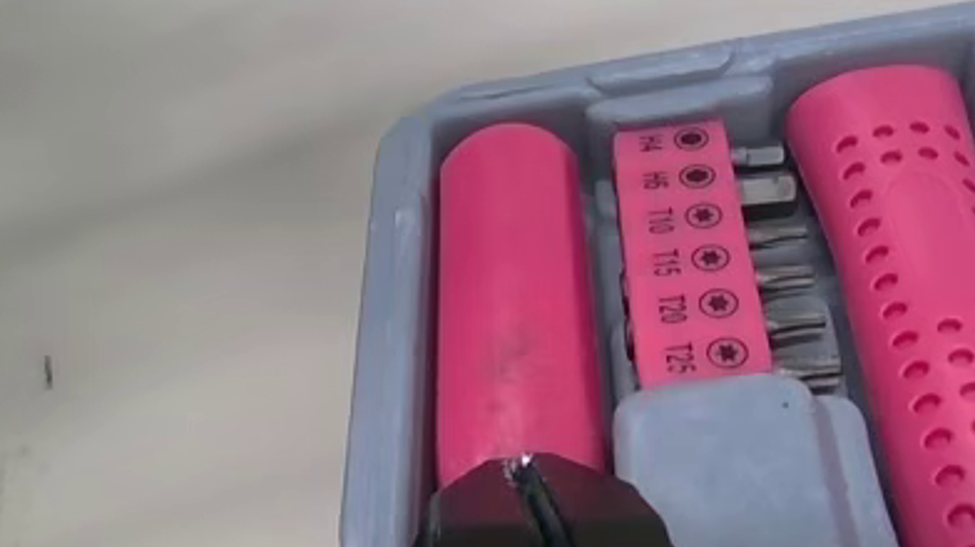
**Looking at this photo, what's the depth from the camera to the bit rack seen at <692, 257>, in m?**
around 0.130 metres

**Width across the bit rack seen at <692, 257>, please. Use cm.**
around 1.6 centimetres

